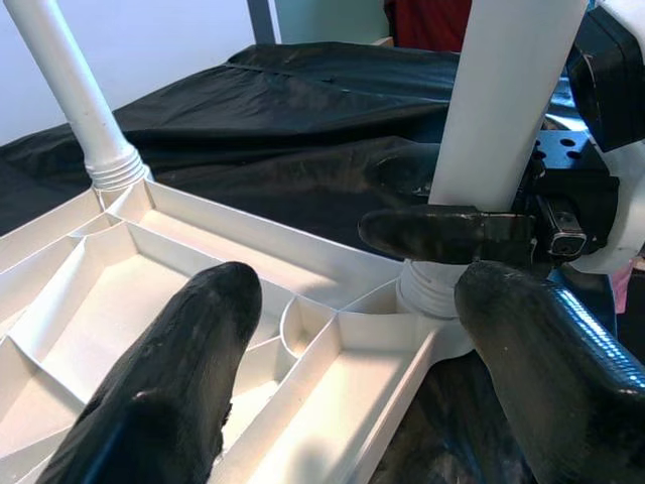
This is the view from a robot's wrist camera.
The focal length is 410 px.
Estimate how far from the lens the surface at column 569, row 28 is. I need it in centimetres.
About 12.3 centimetres
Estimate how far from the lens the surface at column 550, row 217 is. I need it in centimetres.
About 14.8 centimetres
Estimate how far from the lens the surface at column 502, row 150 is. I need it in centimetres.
About 14.9 centimetres
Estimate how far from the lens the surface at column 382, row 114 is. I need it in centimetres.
About 44.4 centimetres
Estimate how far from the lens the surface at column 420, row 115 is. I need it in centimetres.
About 42.7 centimetres
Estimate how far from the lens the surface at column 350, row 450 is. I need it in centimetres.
About 18.1 centimetres
